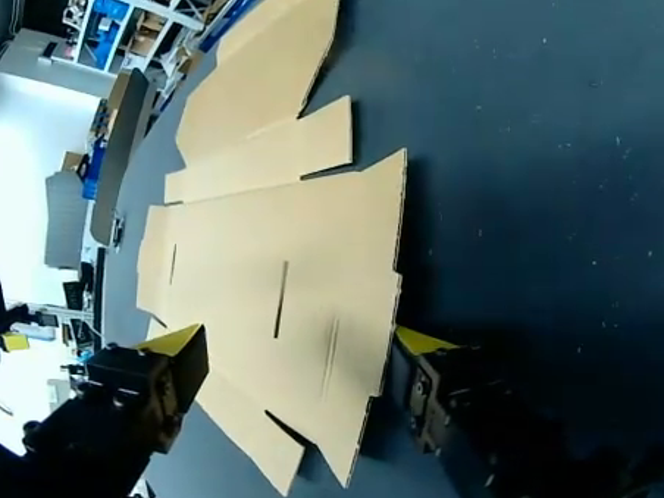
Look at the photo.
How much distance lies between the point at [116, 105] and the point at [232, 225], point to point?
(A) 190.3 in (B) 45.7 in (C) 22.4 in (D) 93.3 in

D

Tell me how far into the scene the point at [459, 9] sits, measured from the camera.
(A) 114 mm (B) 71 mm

A

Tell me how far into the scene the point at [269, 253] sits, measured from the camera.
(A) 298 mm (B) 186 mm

B

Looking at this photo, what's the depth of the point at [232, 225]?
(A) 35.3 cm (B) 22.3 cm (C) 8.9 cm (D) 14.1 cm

B

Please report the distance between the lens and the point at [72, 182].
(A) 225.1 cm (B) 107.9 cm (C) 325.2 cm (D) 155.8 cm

A

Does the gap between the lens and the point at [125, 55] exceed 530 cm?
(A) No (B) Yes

A

